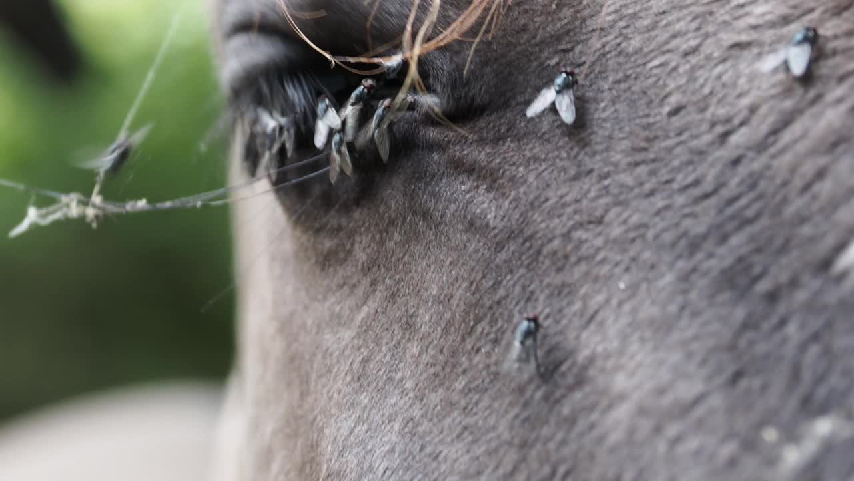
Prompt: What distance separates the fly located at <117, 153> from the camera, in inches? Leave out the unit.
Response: 6.3

